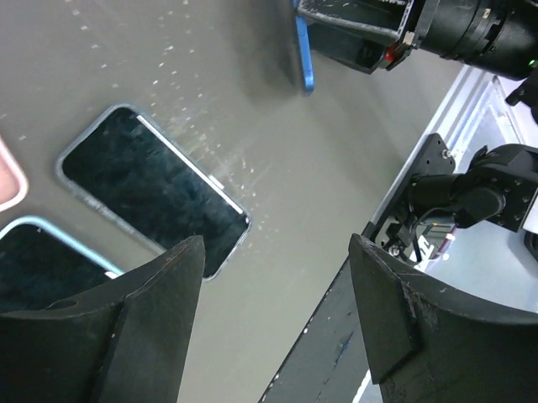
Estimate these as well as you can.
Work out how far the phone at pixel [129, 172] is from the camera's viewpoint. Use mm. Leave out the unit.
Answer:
246
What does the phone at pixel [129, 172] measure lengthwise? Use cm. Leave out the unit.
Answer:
14.9
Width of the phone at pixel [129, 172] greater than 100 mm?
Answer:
No.
